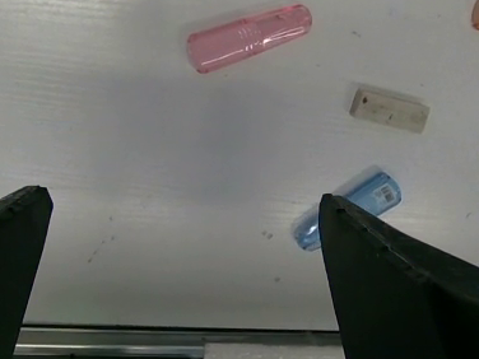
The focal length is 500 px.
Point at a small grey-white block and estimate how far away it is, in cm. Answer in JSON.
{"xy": [372, 106], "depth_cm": 35.1}
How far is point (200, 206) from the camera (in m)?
0.37
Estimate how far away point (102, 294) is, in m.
0.38
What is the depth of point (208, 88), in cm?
34.4
